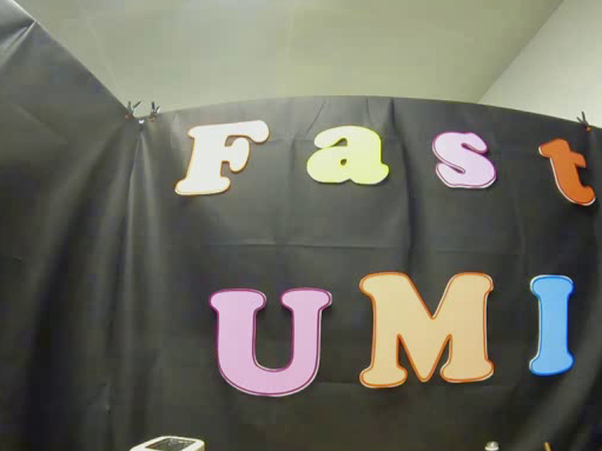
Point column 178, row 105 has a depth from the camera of 164.4 cm.
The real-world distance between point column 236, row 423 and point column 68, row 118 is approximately 112.5 cm.
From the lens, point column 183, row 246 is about 104.5 cm away.
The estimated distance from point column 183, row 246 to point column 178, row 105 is 97.0 cm.
